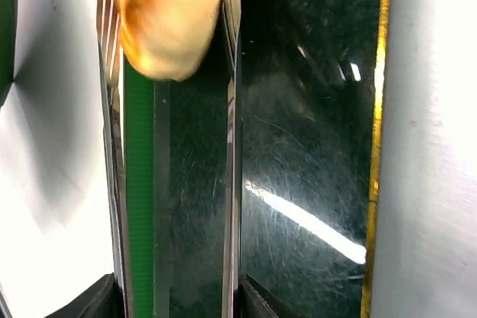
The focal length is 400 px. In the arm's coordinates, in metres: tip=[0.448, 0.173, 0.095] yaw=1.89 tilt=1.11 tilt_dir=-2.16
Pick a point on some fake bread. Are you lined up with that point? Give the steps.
Fake bread: pixel (168, 7)
Spot straight below the gripper: (296, 242)
Offset right in the image ≈ -0.031 m
Offset up in the image ≈ 0.108 m
Image right, in the arm's axes = (cos(yaw), sin(yaw)) = (cos(1.89), sin(1.89)) = (-0.314, 0.949)
Image up, in the arm's axes = (-sin(yaw), cos(yaw)) = (-0.949, -0.314)
Move = offset right × image right + offset up × image up = -0.031 × (-0.314, 0.949) + 0.108 × (-0.949, -0.314) = (-0.093, -0.063) m
New position = tip + move = (0.448, 0.173) + (-0.093, -0.063) = (0.355, 0.110) m
Length of the move = √((-0.093)² + (-0.063)²) = 0.112 m
Lined up (within 0.02 m)? 0.112 ≥ 0.02, so no
